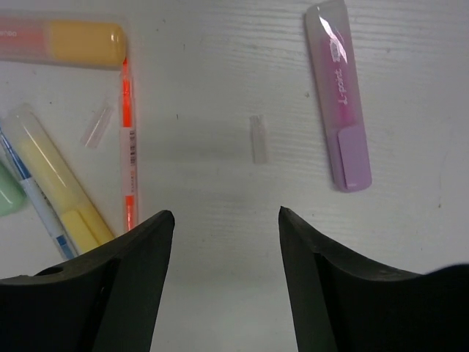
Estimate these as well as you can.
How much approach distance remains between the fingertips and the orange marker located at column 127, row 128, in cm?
Around 6.9cm.
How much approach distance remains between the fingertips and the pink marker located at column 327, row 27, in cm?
Around 9.4cm.
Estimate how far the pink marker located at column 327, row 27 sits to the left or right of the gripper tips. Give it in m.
Right: 0.059m.
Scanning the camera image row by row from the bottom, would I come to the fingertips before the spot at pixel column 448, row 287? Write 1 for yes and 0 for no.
0.
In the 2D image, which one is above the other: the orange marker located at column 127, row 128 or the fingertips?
The orange marker located at column 127, row 128.
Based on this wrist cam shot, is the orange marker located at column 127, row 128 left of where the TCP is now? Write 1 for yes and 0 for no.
1
